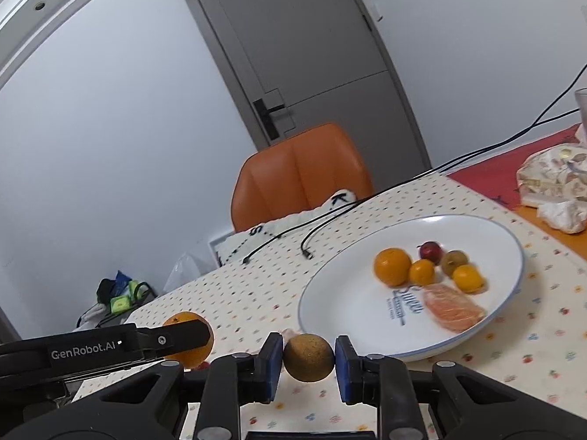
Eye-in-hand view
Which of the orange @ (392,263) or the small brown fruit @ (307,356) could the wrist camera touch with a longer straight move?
The orange
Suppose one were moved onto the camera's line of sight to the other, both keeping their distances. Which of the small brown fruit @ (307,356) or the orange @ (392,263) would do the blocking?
The small brown fruit
